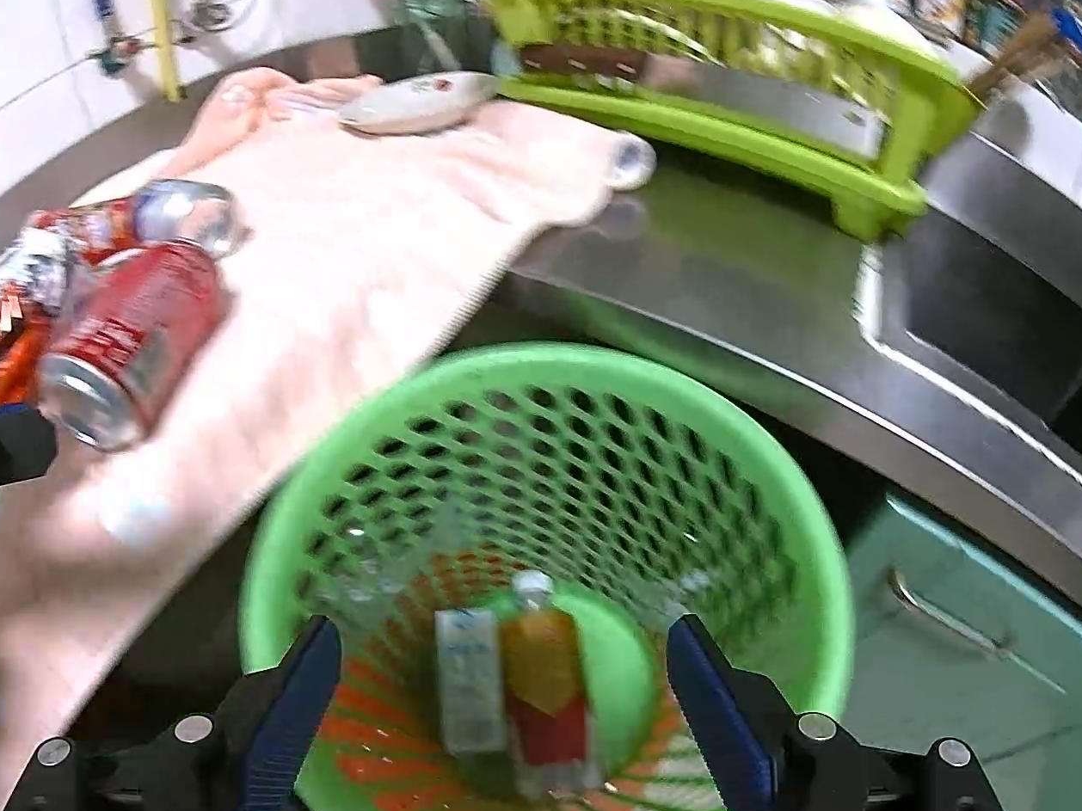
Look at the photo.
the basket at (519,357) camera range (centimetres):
29
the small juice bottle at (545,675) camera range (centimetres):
35
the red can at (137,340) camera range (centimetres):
19
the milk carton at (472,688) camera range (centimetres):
35
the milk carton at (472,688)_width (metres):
0.05
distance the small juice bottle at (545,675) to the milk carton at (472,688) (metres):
0.05
